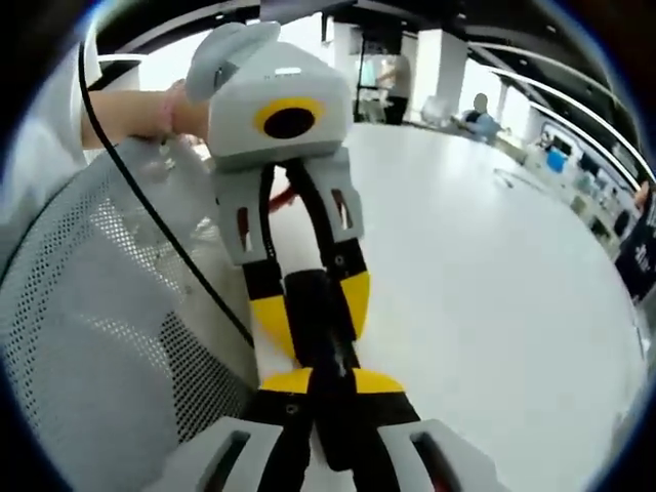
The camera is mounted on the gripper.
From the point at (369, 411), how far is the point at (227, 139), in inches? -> The distance is about 5.1 inches.
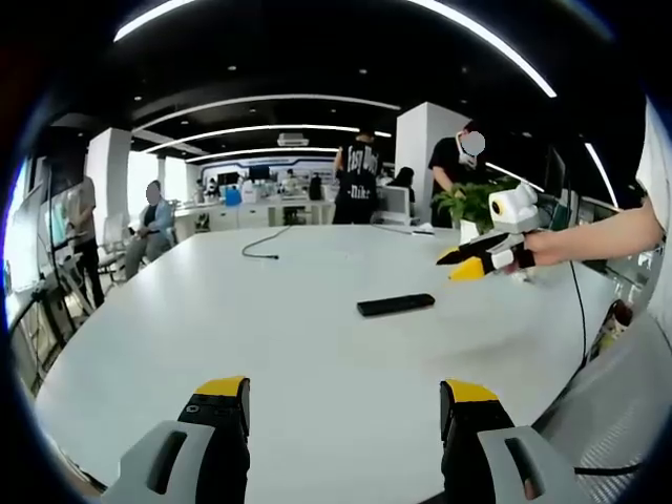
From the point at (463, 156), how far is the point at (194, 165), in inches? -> The distance is about 270.5 inches.
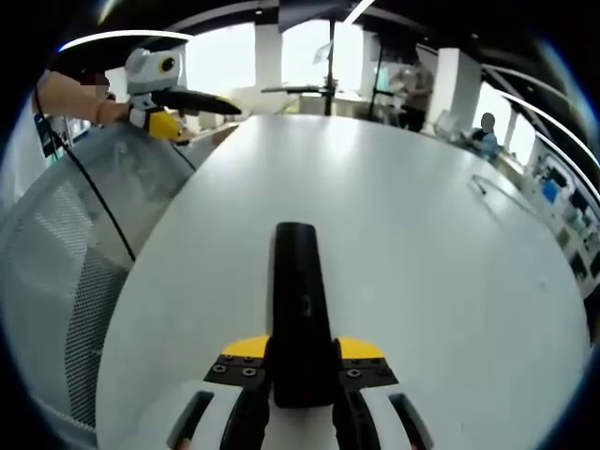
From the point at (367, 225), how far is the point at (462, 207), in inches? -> The distance is about 8.5 inches.
